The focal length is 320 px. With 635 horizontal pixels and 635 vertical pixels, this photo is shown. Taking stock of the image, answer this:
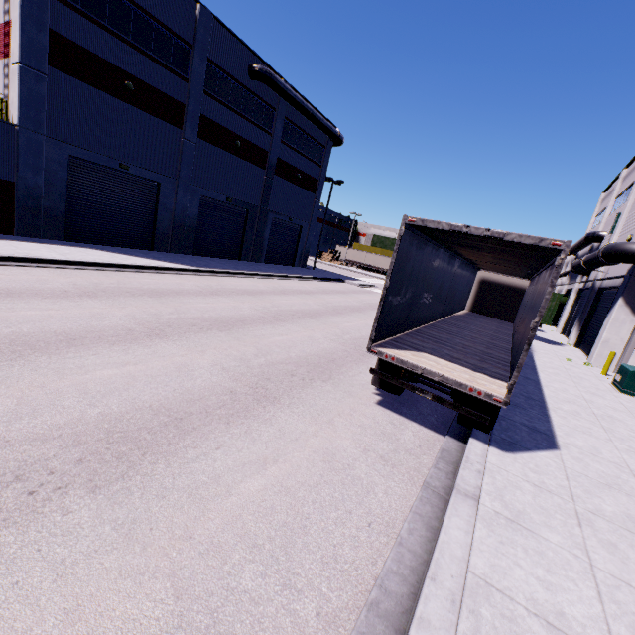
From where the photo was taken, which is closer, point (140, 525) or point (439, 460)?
point (140, 525)

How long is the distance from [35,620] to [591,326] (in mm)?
27996

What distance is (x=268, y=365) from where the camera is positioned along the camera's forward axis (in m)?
7.91

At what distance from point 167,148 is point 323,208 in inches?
2038

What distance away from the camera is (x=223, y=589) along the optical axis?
286 centimetres

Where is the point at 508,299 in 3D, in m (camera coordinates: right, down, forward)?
(11.03, -1.06, 18.34)

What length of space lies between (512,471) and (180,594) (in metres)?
5.13

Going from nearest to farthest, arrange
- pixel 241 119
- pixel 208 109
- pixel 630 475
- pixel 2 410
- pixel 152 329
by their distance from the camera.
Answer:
1. pixel 2 410
2. pixel 630 475
3. pixel 152 329
4. pixel 208 109
5. pixel 241 119

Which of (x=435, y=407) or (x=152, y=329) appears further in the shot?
(x=152, y=329)

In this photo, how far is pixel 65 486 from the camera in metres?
3.48

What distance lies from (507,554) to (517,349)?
16.6 feet

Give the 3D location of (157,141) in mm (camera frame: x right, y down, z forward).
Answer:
(-9786, -10756, 19391)

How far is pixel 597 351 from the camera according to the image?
16.6 meters

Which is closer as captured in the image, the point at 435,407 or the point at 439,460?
the point at 439,460

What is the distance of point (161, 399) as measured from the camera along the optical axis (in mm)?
5477

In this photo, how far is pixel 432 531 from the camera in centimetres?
395

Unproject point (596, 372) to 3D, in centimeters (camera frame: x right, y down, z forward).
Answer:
(1359, 268, 1545)

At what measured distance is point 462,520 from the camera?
3.95 metres

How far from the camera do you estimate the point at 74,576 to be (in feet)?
8.85

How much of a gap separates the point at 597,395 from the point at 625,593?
10.3 meters

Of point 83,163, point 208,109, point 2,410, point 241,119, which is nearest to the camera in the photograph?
point 2,410

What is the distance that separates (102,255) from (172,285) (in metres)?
4.71

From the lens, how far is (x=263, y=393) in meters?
6.50
